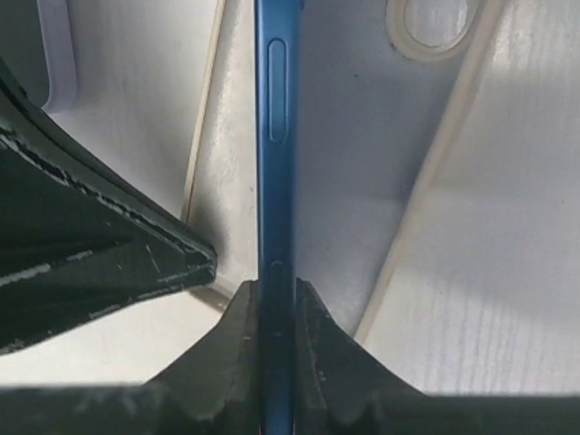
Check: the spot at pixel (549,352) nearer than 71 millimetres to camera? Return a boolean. False
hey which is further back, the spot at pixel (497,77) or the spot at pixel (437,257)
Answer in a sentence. Ranking the spot at pixel (497,77) and the spot at pixel (437,257) by depth, the farther comes out as the spot at pixel (437,257).
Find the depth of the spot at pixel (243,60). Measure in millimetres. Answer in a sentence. The spot at pixel (243,60) appears at a camera distance of 170 millimetres.
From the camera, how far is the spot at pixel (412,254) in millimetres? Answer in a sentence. The distance from the camera to the spot at pixel (412,254) is 164 millimetres.
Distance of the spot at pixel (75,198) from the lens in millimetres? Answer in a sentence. The spot at pixel (75,198) has a depth from the camera of 153 millimetres.
